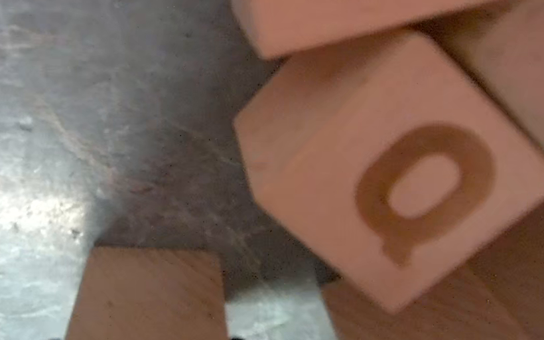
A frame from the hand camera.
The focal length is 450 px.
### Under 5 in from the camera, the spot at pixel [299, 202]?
Yes.

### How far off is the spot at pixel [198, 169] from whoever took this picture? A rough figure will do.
10 cm.

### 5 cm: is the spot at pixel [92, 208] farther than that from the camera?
Yes.

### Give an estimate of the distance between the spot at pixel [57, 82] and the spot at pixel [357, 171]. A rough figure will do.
6 cm.

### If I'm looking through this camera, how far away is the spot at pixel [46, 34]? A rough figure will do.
8 cm.

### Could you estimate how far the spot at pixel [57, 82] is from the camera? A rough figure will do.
8 cm.

